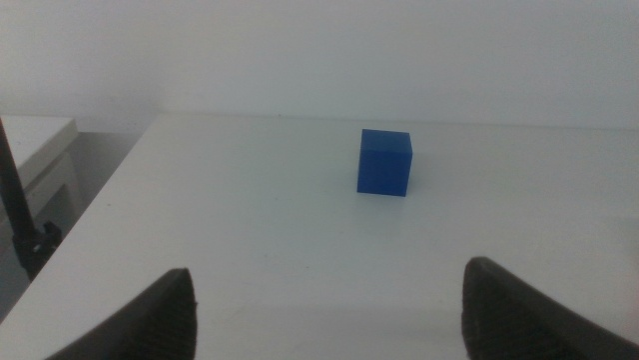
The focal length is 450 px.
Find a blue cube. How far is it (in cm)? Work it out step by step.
Position in the image: (384, 149)
Endpoints: (382, 194), (388, 131)
Span in pixels = sqrt((388 - 382)**2 + (194 - 131)**2) = 63 px
Actual span ~ 6.6 cm
Depth = focal length * actual span / span in pixels = 450 * 6.6 / 63 = 47.1 cm
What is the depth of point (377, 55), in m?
0.596
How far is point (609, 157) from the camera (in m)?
0.564
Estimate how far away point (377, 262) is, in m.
0.380
